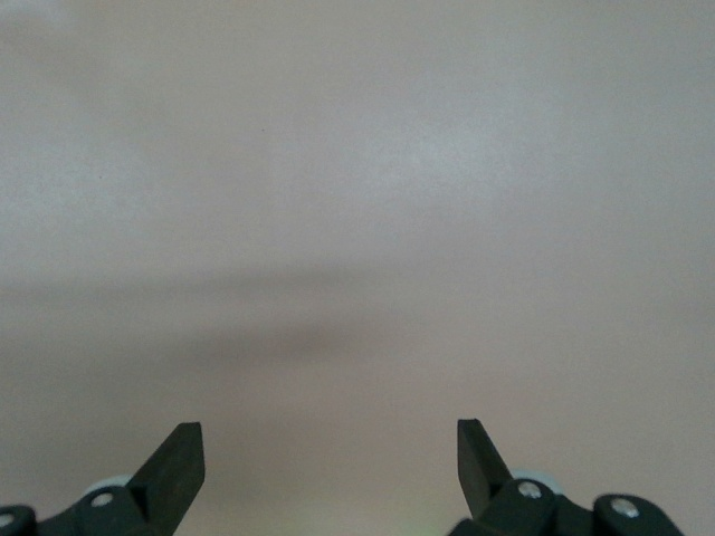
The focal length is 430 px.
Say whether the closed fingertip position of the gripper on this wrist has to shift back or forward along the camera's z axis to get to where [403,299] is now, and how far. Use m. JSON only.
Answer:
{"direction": "forward", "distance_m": 0.459}

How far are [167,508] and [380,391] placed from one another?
1.775 feet

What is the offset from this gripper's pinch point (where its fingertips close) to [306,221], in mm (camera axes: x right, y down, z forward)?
(-65, -128, 448)

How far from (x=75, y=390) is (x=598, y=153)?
842mm

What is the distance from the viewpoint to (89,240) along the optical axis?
2.058ft

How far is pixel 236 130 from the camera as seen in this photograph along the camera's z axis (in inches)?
23.48

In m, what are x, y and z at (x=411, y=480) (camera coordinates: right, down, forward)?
(0.080, 0.326, 0.664)

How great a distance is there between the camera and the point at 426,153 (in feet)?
1.94

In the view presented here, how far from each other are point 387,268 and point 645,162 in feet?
1.25

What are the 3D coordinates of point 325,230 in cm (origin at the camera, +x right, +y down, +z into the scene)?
(-4.9, -5.5, 61.2)

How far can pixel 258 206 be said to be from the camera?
61.1 centimetres

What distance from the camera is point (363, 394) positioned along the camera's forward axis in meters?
0.65

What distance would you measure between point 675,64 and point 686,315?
1.126 feet

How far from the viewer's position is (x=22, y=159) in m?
0.61

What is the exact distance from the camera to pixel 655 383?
62.7cm

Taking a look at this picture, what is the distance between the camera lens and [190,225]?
619 mm

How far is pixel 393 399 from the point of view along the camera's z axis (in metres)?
0.65

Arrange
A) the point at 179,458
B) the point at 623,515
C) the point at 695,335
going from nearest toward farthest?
the point at 623,515
the point at 179,458
the point at 695,335

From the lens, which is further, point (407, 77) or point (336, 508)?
point (336, 508)

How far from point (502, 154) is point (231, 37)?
1.310 ft

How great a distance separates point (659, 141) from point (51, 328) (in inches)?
35.96

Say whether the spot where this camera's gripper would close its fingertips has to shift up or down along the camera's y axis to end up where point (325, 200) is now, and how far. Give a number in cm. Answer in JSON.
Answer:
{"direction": "up", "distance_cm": 15.7}

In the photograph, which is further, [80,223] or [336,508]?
[336,508]

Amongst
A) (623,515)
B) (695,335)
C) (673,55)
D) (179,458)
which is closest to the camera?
(623,515)

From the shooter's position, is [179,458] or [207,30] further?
[207,30]

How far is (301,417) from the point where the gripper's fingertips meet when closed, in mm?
524

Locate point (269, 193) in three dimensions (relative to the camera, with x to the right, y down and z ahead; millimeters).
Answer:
(-127, -107, 608)
